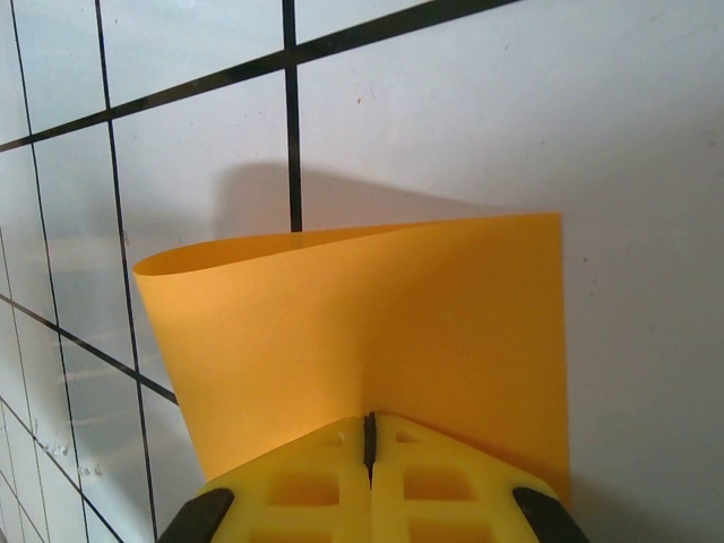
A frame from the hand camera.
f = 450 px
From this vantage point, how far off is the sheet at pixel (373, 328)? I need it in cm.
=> 8.5 centimetres.
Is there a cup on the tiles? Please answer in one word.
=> No
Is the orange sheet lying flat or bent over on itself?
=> Bent over on itself
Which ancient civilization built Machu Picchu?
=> The Inca
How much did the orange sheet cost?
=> The photo can't tell me what it cost.
